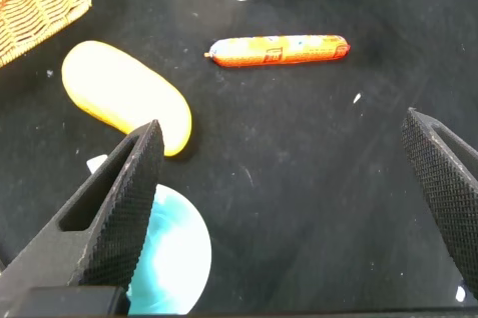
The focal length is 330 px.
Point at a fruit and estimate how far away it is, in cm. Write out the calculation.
Position in the image: (127, 97)
Edge pixels: (64, 60), (192, 130)
Size in pixels = sqrt((192 - 64)^2 + (130 - 60)^2) = 146 px
Actual size ≈ 11.3 cm
Distance from the camera = focal length * actual size / size in pixels = 330 * 11.3 / 146 = 25.5 cm
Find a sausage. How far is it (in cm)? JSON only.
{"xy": [278, 52], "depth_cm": 34.3}
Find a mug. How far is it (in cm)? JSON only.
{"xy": [172, 257], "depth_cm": 24.9}
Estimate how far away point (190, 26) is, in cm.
34.4
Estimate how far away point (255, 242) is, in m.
0.280
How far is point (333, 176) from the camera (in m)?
0.330
